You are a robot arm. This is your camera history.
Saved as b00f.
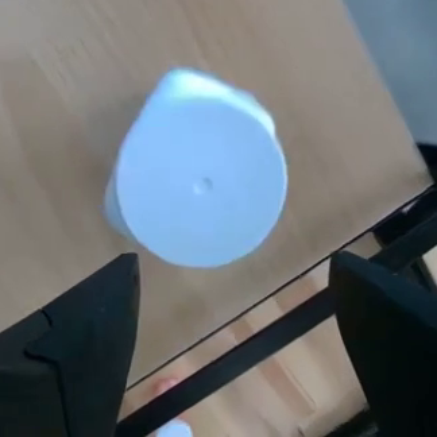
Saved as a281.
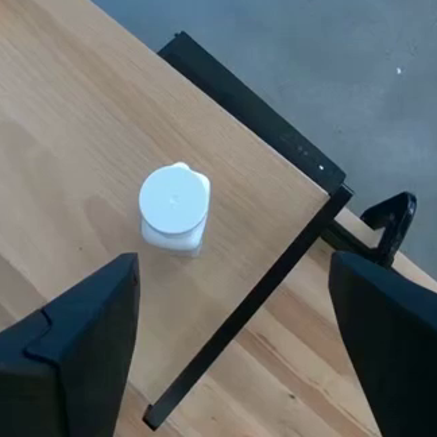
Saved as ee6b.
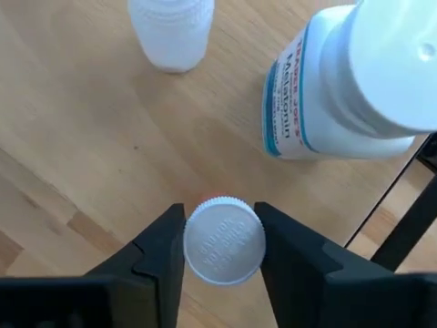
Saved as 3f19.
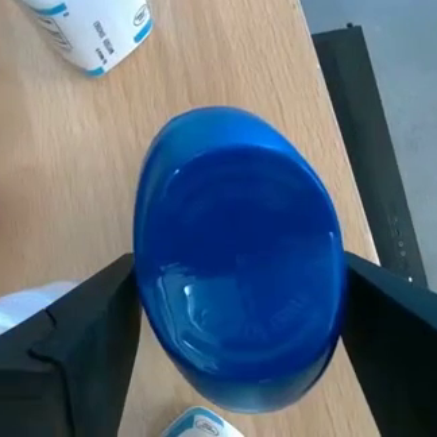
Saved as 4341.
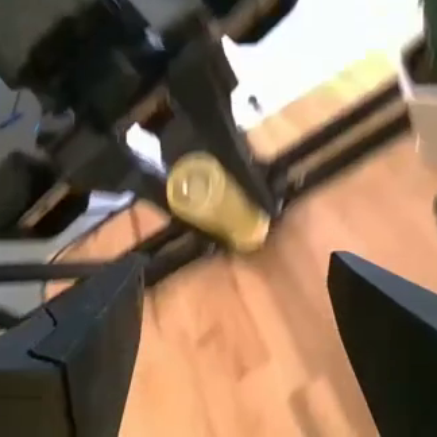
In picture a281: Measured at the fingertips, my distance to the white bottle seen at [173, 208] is 14 cm.
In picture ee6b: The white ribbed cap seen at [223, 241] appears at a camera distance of 9 cm.
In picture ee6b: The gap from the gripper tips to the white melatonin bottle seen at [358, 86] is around 6 cm.
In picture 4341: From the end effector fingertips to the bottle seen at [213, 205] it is 9 cm.
